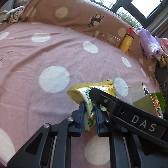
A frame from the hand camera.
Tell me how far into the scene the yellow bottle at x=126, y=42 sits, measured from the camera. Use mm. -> 413 millimeters
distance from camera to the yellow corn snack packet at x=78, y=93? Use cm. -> 10.9 centimeters
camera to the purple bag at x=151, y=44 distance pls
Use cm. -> 40.2 centimeters
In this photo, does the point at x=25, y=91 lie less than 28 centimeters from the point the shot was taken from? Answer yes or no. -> Yes
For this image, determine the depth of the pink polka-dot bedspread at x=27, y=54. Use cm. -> 15.8 centimeters
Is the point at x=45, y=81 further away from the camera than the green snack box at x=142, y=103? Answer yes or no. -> No
